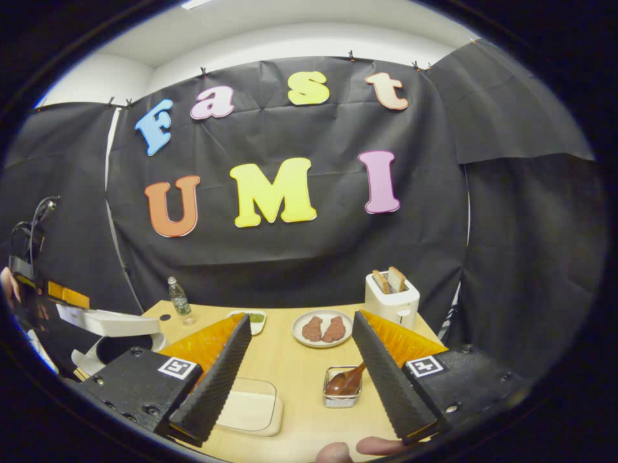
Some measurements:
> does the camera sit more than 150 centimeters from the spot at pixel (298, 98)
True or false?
False.
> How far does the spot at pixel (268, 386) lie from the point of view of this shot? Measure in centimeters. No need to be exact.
37 centimeters.
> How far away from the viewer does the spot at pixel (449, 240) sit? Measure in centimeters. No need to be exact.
86 centimeters.
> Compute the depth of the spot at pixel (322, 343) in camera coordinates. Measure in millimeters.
537 millimeters.
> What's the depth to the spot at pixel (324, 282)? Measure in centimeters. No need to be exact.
91 centimeters.
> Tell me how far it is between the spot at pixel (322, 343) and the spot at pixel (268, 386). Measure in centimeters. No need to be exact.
22 centimeters.
